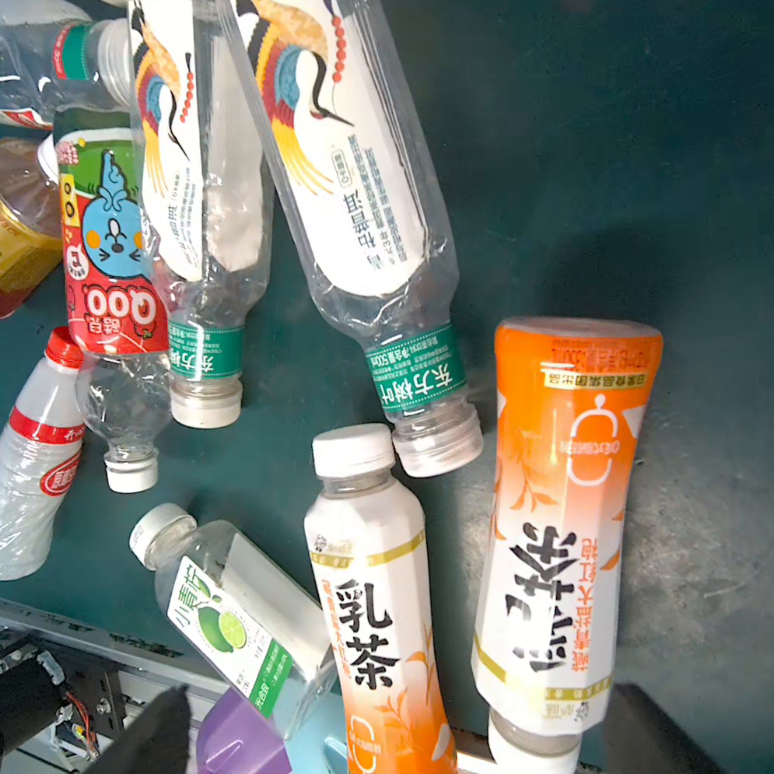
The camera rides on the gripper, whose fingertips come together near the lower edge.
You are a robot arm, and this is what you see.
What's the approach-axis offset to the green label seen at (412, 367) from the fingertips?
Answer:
14.6 centimeters or so.
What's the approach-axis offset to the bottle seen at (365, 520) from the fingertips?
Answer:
13.6 centimeters or so.
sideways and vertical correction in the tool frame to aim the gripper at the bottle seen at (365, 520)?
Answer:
Move 0.8 centimeters left and 6.1 centimeters down.
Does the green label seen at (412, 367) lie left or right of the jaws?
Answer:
Right, no doubt.
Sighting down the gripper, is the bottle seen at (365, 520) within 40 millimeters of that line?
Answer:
Nope.
